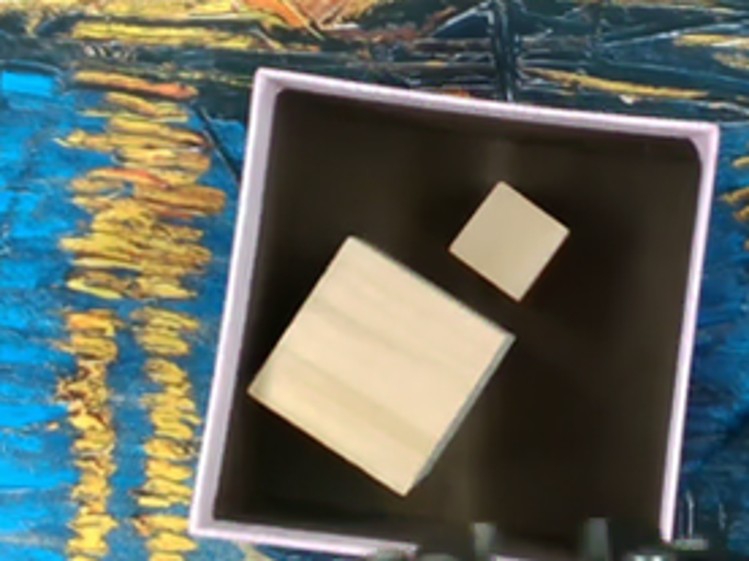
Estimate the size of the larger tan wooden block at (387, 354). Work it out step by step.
Physical span ≈ 6.0 cm
Edges: (328, 445), (432, 286)
Apparent span = √((432 − 328)² + (445 − 286)²) = 190 px
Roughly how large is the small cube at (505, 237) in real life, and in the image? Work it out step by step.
Physical span ≈ 3.1 cm
Edges: (473, 214), (545, 267)
Apparent span = √((545 − 473)² + (267 − 214)²) = 89 px
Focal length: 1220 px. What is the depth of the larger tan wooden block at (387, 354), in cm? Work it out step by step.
Depth = focal length × physical span ÷ apparent span = 1220 × 6.0 ÷ 190 = 38.5 cm
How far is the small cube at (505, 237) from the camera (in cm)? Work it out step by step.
Depth = focal length × physical span ÷ apparent span = 1220 × 3.1 ÷ 89 = 42.5 cm
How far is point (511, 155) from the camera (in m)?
0.447
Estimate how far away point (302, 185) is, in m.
0.433
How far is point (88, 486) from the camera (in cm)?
44.9
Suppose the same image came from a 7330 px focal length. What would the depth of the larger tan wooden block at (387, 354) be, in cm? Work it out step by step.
Depth = focal length × physical span ÷ apparent span = 7330 × 6.0 ÷ 190 = 231.5 cm
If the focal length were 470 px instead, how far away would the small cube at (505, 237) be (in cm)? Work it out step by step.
Depth = focal length × physical span ÷ apparent span = 470 × 3.1 ÷ 89 = 16.4 cm
